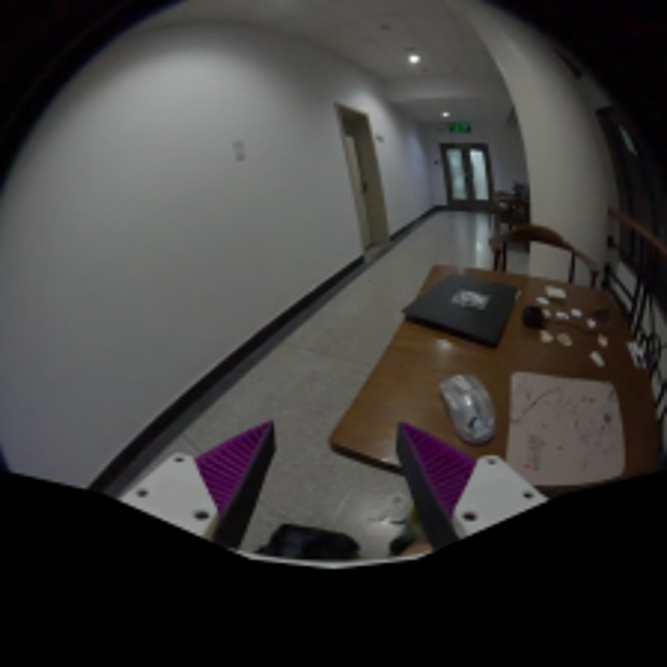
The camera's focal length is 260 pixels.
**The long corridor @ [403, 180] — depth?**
I'd estimate 13.4 feet.

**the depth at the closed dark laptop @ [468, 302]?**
Around 1.9 feet.

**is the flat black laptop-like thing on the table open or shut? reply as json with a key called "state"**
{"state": "shut"}

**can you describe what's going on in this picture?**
it's a view down a white-walled corridor, with a gripper with purple-faced fingers at the bottom. on the right there's a brown wooden table holding a computer mouse, a pale mat, a flat dark item and some small scattered pieces. a chair sits behind the table, and there are glass-paned doors at the far end under a green sign.

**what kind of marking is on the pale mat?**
thin dark branch-like lines

